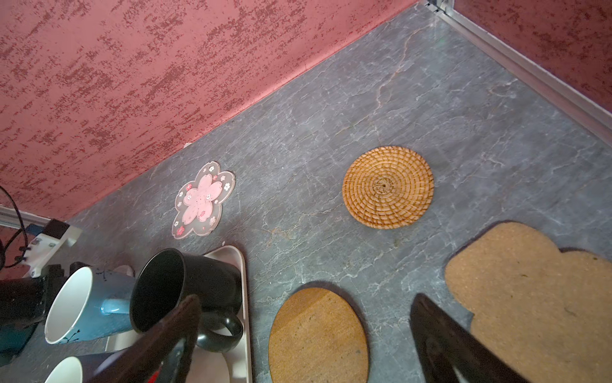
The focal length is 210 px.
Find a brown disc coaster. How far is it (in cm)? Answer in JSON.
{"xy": [317, 334], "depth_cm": 22.5}
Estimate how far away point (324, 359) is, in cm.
21.3
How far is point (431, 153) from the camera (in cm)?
26.5
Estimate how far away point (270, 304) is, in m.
0.273
